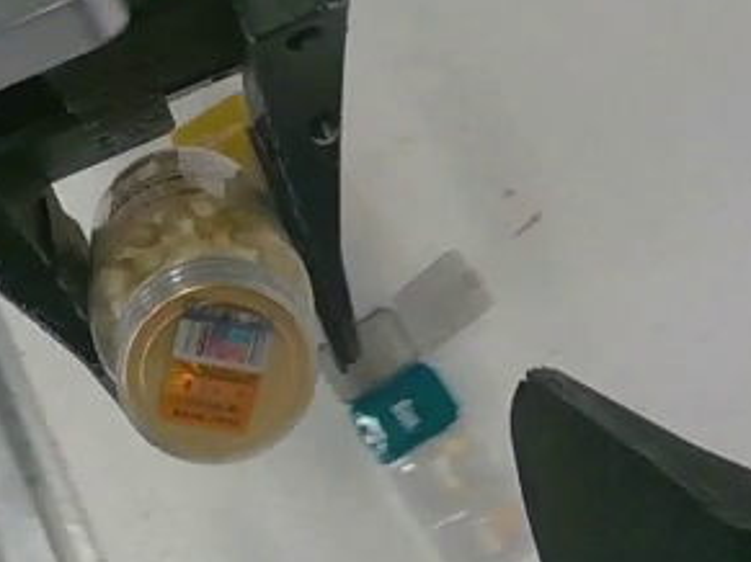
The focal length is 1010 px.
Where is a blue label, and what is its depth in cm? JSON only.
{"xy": [414, 408], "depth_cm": 40.6}
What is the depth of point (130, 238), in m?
0.23
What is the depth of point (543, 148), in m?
0.45
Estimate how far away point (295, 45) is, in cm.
19.5
